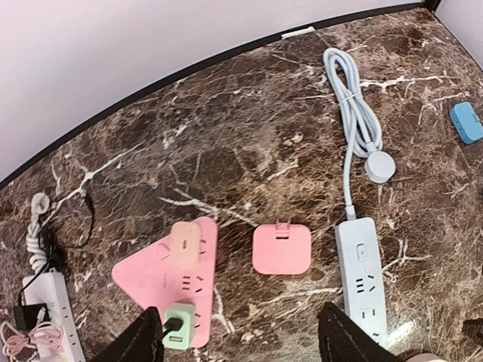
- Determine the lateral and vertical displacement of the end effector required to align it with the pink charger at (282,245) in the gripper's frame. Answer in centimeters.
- Shift 5 cm right and 9 cm down.
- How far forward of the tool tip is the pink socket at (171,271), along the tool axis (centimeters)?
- Around 14 cm forward.
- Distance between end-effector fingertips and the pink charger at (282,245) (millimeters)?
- 193 mm from the fingertips.
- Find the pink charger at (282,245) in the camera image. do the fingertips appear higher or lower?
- The fingertips are lower in the camera image.
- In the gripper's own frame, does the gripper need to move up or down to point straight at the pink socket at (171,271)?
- You'd move down.
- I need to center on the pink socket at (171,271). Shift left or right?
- Left.
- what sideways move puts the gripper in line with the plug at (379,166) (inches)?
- About 6 in right.
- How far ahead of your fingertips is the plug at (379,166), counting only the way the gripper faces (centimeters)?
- Around 19 cm to go.
